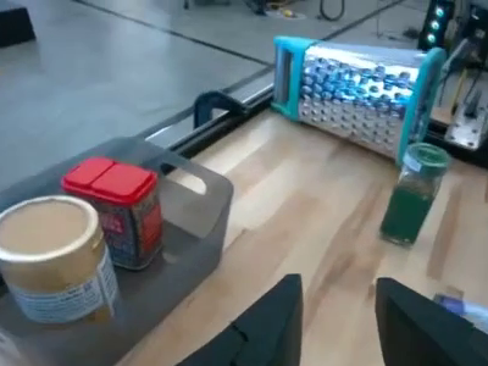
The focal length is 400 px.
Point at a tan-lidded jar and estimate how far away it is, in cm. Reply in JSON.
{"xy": [46, 248], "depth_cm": 23.1}
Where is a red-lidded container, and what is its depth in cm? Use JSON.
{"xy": [114, 184], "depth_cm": 31.5}
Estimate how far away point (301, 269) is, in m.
0.394
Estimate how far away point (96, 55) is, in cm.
275.3
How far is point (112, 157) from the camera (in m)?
0.366
